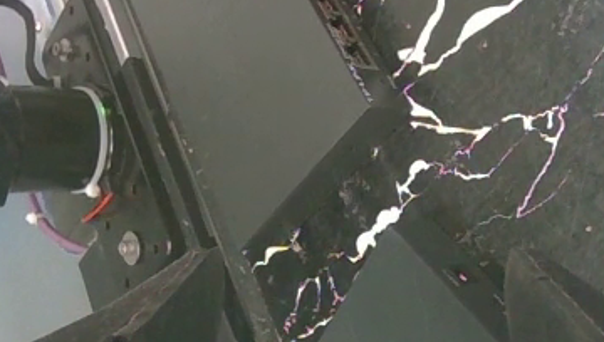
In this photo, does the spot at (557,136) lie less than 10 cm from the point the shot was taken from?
Nope.
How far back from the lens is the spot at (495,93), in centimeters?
It's 25.1 cm away.
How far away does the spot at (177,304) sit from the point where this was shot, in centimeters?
I'd say 11.9 cm.
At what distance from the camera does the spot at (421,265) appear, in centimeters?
Maybe 24.6 cm.
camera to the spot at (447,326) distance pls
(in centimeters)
Close to 23.7 cm.
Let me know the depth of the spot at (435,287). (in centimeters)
Close to 24.2 cm.
